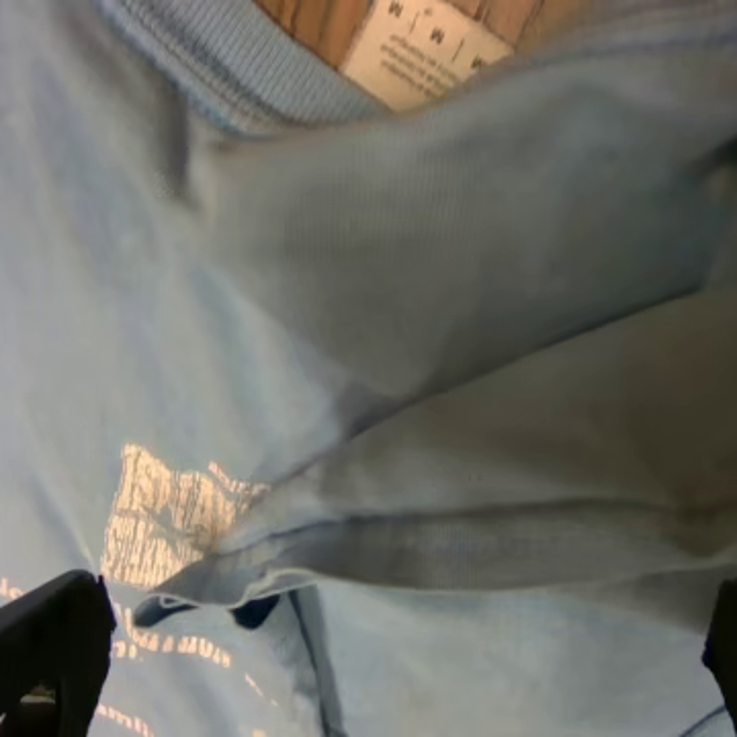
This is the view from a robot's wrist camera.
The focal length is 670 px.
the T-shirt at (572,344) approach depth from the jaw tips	0.039 metres
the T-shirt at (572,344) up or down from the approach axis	up
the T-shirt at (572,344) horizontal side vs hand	right
